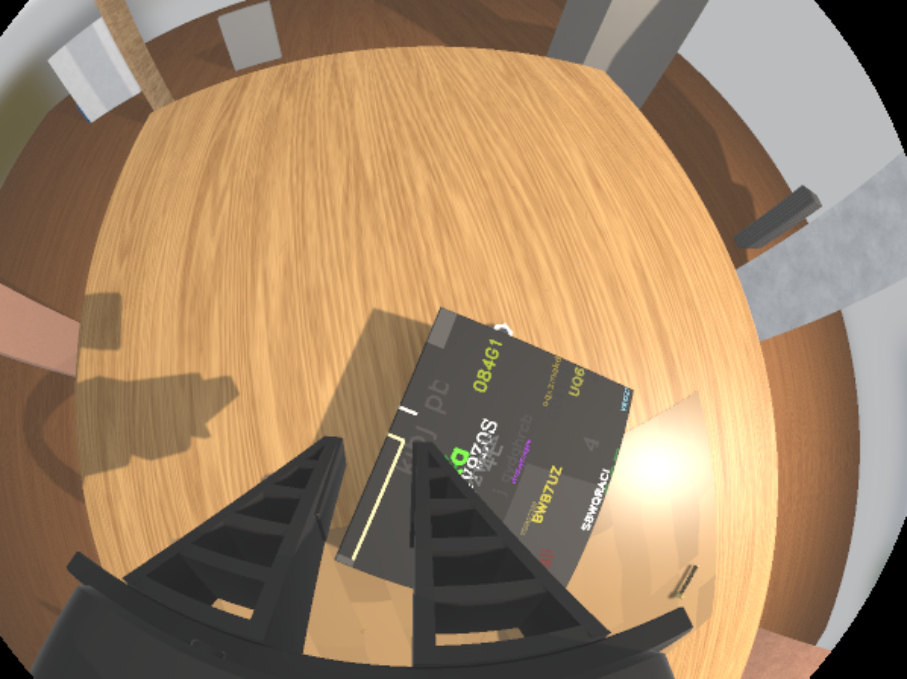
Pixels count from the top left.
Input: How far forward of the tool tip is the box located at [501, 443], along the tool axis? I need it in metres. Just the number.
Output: 0.05
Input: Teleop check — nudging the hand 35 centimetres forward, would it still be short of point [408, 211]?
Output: No
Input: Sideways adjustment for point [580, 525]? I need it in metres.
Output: 0.10 to the right
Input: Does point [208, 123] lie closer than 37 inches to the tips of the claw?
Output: Yes
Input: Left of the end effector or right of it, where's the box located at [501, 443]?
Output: right
